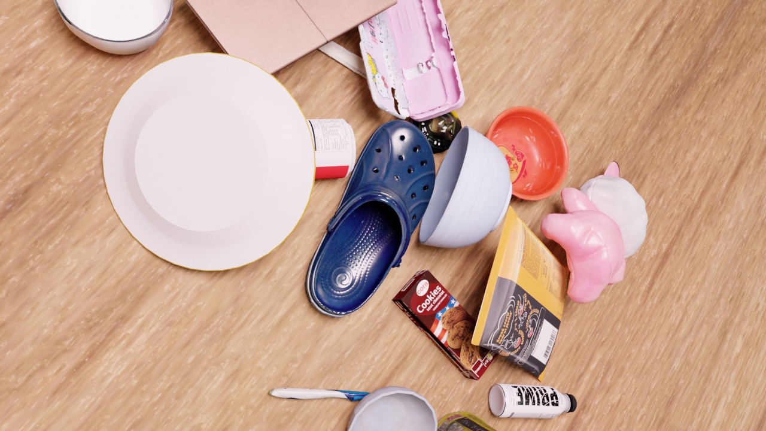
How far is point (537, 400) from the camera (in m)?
0.69
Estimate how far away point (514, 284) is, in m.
0.66
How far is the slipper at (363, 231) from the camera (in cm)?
64.3
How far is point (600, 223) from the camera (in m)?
0.69
